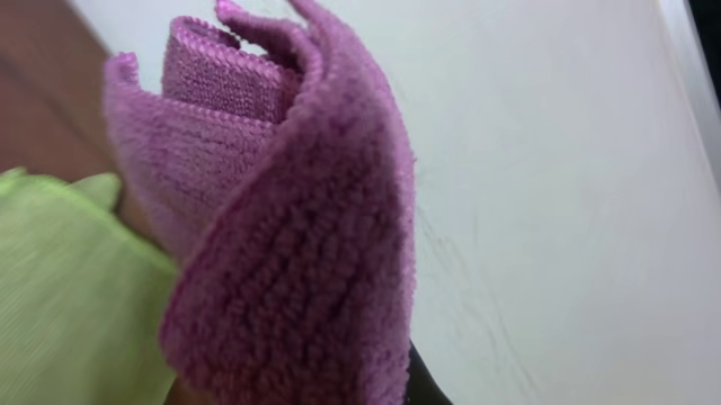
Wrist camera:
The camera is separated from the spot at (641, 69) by 281 mm.
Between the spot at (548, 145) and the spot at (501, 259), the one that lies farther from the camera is the spot at (501, 259).
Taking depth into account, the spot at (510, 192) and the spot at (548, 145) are 49 mm apart.
